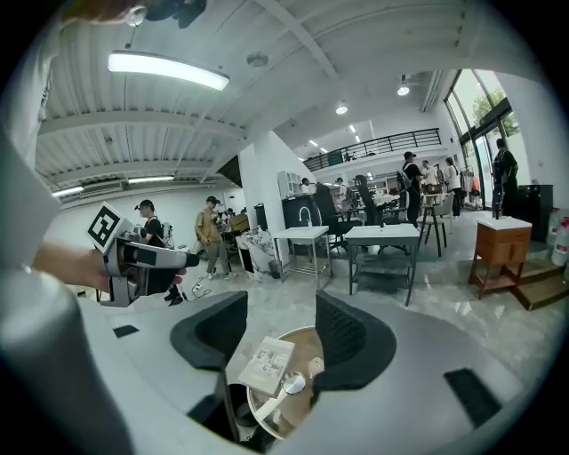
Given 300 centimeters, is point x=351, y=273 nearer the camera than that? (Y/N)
Y
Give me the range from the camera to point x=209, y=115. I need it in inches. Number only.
68.8
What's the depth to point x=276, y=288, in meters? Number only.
1.979
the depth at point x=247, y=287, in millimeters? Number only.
2120
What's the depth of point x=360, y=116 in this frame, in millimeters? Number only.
5260
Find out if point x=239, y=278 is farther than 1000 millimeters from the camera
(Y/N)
Y
